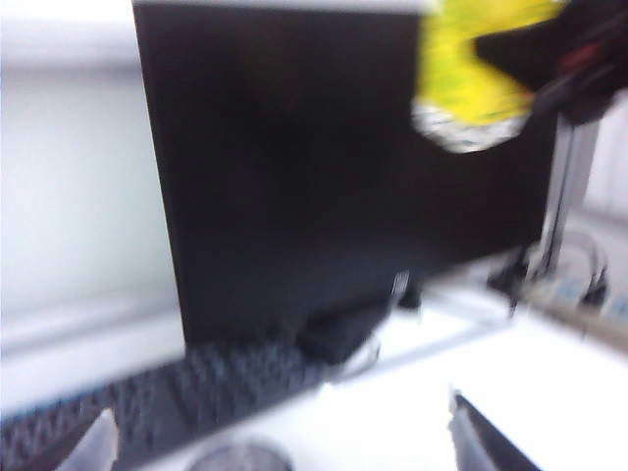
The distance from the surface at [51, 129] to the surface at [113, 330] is 8.8 in.
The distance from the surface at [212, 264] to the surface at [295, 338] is 7.1 in.
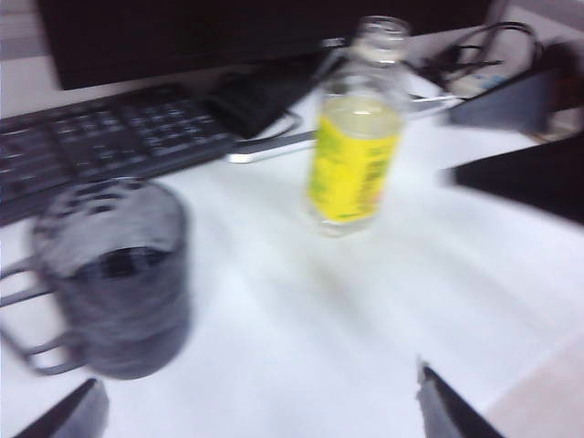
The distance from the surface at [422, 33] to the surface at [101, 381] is 20.0 in.
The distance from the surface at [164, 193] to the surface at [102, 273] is 2.9 in.
